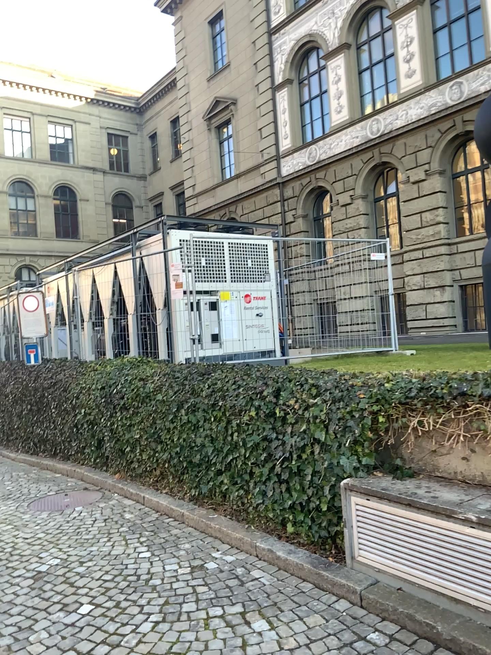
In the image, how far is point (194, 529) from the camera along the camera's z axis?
422 centimetres

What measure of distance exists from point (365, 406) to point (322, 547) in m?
0.98

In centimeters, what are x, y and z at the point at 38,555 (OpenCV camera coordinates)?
(-151, 173, 399)

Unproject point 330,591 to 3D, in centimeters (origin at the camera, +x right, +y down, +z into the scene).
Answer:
(49, 156, 313)

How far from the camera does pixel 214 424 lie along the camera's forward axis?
470 cm

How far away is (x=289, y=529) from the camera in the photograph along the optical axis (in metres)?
3.79

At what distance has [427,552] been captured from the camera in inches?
113

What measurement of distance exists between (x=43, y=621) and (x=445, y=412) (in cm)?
260

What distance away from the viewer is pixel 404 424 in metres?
3.37

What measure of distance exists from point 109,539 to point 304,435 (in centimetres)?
174

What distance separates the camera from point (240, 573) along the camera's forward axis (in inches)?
136

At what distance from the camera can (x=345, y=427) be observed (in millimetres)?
3553

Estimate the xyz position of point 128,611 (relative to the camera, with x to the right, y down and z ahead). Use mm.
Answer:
(-673, 1681, 3135)

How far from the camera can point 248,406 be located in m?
4.39

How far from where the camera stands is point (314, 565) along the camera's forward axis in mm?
3395
